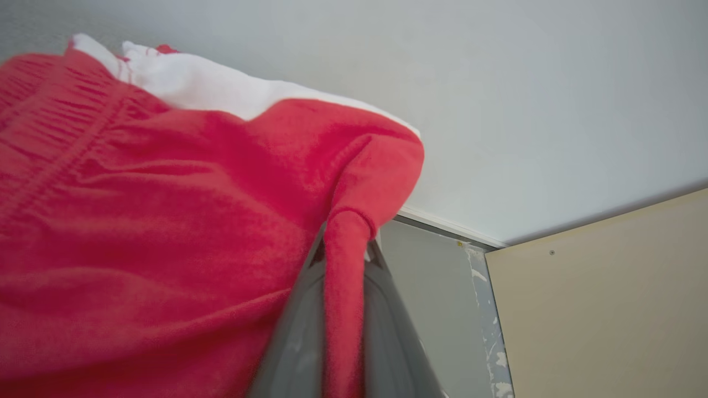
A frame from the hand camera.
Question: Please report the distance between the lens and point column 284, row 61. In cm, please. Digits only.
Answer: 34.7

